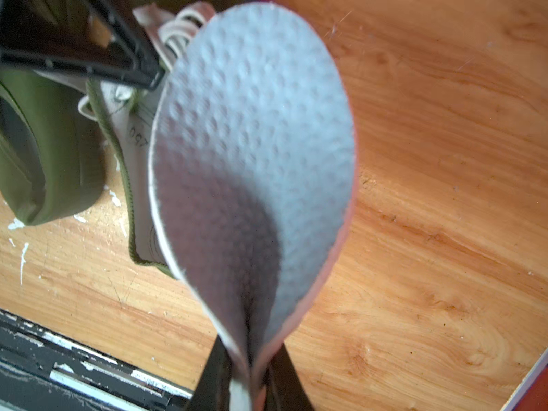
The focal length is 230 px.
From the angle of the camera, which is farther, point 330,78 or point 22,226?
point 22,226

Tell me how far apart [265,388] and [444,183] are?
0.23 m

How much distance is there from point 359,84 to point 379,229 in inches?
4.91

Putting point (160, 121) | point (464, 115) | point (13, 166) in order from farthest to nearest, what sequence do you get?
1. point (464, 115)
2. point (13, 166)
3. point (160, 121)

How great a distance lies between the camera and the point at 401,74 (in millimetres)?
206

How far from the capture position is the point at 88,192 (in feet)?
0.63

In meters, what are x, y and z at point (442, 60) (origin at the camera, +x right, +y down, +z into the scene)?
(0.138, -0.113, 0.206)

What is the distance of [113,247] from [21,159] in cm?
10.6

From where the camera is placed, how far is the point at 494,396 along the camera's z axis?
0.27 metres

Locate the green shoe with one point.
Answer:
(138, 170)

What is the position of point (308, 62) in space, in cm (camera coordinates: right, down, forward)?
(1.0, -4.2, 7.3)

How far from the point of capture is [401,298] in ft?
0.81

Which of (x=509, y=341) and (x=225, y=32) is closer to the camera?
(x=225, y=32)

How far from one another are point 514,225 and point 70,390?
0.51 meters

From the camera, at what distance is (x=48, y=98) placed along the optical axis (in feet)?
0.50

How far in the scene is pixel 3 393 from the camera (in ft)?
0.85

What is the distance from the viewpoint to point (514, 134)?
0.22 metres

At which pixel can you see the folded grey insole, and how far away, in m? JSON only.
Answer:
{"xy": [247, 142], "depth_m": 0.075}

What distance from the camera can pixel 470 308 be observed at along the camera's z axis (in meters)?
0.25
